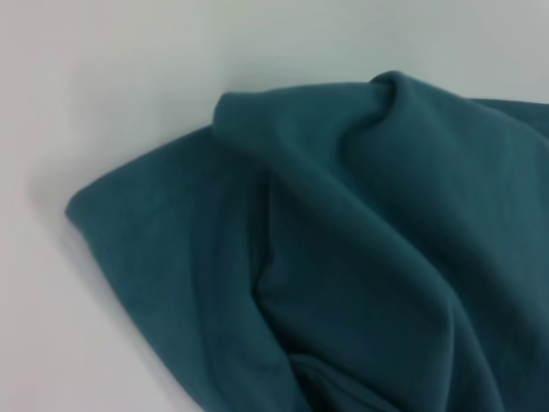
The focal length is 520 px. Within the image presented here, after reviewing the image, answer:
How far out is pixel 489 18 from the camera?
0.34 m

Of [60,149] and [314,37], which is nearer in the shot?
[60,149]

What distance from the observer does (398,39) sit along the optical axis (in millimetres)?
299

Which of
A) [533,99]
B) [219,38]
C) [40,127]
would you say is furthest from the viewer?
[533,99]

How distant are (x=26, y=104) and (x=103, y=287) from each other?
7.5 cm

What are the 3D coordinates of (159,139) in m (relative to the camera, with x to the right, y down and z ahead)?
(-0.045, -0.028, 0.215)

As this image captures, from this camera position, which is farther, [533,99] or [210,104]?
[533,99]

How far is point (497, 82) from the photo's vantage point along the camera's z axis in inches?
12.68

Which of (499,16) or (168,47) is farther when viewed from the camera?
(499,16)

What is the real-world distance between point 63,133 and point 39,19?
5.2cm

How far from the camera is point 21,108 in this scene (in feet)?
0.64

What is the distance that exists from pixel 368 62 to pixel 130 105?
0.13 metres

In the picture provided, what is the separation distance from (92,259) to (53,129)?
0.170 feet

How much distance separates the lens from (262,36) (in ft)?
0.85

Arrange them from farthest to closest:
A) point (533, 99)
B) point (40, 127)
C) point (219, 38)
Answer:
1. point (533, 99)
2. point (219, 38)
3. point (40, 127)

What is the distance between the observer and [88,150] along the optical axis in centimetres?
20.0

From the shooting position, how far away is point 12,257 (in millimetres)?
177

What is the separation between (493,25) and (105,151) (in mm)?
269

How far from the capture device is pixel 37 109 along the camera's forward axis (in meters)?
0.20

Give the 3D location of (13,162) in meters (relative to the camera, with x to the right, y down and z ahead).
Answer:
(-0.091, -0.016, 0.188)

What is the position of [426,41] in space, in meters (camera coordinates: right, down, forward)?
(0.093, -0.098, 0.309)

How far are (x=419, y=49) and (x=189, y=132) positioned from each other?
0.16 meters

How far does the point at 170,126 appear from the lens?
219 millimetres
